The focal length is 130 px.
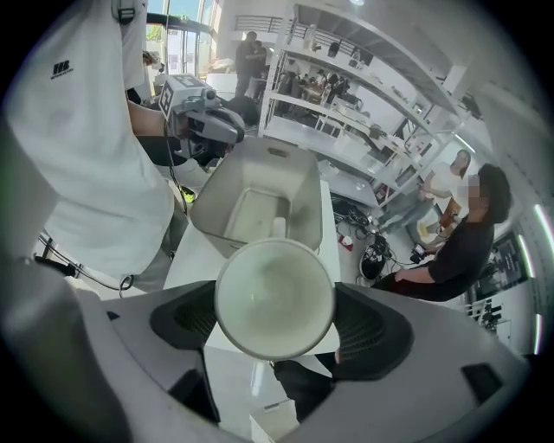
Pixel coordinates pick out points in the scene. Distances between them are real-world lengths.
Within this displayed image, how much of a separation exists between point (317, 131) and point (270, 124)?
673 mm

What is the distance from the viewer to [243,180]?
0.53 m

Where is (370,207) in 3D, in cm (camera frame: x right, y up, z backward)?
(171.6, 21.7, -202.2)

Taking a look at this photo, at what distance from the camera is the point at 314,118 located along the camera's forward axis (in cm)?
319.7

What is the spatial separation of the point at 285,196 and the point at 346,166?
2.28 meters

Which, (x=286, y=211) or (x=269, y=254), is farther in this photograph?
(x=286, y=211)

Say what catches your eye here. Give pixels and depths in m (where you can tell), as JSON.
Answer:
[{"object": "cup", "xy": [273, 298]}, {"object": "basket", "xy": [259, 187], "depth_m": 0.580}]

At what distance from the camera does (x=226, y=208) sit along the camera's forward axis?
16.43 inches

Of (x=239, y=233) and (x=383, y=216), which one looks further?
(x=383, y=216)

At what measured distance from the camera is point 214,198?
303 millimetres

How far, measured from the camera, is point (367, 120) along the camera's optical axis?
39.28 inches

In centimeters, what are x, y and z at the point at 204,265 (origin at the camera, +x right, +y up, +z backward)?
(-22.0, -14.4, -37.1)

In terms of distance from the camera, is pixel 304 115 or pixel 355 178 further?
pixel 304 115

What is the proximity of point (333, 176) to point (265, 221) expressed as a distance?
1.48m

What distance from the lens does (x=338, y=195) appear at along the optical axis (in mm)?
1870

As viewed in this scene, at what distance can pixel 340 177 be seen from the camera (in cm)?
191.0

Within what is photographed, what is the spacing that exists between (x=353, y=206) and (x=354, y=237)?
1.514 ft

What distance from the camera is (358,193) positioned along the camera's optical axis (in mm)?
1840
